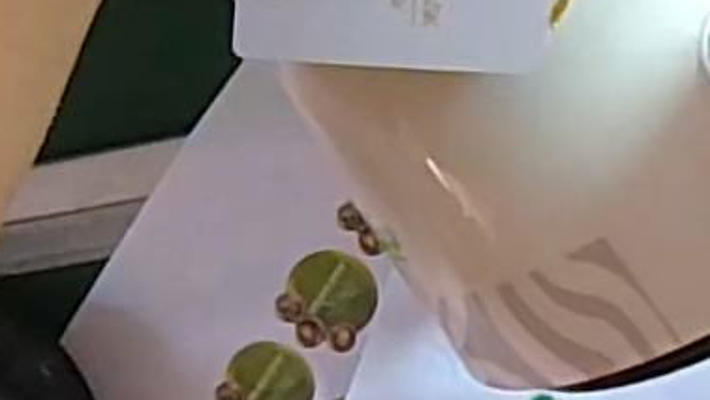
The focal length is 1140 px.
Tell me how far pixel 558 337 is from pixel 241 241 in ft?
0.582

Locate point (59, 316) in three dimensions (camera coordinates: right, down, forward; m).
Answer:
(-0.115, 0.045, 0.437)

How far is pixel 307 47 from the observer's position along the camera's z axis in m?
0.251

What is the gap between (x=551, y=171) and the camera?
25.3cm

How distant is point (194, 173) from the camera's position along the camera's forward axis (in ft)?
1.372

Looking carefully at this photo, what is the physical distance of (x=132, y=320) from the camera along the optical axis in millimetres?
436

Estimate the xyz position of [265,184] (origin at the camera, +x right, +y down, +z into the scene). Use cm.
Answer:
(-3.3, -0.6, 42.0)

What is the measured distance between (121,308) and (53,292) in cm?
2.7

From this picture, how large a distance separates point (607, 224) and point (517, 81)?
3.9 centimetres

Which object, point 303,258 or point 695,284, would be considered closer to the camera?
point 695,284

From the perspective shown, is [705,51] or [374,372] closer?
[705,51]

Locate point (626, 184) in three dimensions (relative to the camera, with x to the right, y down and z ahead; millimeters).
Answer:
(59, -4, 254)

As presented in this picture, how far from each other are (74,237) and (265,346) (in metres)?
0.084

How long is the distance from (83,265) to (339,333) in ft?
0.331

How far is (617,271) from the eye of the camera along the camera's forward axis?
0.260 meters

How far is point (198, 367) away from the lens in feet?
1.441

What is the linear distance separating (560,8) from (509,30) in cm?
1.1

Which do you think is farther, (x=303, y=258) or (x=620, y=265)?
(x=303, y=258)

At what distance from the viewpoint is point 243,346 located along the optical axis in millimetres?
437

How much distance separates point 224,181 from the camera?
16.51 inches

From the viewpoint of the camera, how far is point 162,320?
0.435 m
